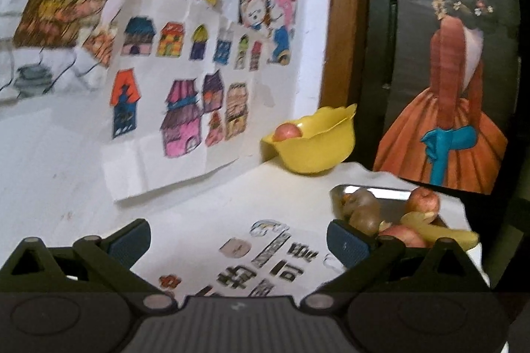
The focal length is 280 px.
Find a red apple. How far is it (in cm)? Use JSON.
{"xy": [287, 130], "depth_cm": 60.6}
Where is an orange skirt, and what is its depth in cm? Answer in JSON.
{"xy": [473, 169], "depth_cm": 78.8}
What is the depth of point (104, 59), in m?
0.27
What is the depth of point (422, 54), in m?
0.76
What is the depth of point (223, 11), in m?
0.41
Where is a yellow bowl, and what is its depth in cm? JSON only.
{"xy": [326, 144], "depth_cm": 52.3}
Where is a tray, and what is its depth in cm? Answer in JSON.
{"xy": [392, 199], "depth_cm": 49.4}
